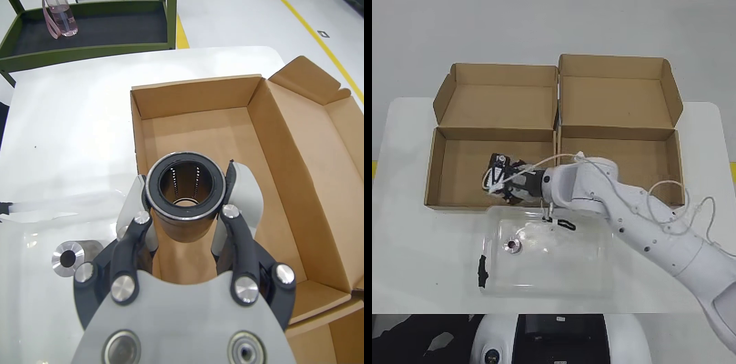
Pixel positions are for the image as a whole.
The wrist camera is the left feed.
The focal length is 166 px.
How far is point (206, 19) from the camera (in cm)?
139.7
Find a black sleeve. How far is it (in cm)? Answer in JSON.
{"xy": [184, 220], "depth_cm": 9.4}
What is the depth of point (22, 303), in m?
0.19
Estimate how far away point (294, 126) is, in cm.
23.7
